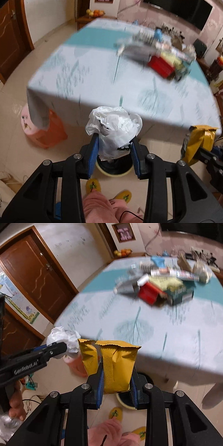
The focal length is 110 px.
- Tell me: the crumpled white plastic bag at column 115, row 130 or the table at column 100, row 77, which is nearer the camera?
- the crumpled white plastic bag
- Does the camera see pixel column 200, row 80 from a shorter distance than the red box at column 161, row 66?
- no
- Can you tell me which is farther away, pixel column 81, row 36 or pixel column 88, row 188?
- pixel column 88, row 188
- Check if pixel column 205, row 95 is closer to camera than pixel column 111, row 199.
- yes
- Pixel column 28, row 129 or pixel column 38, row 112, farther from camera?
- pixel column 28, row 129
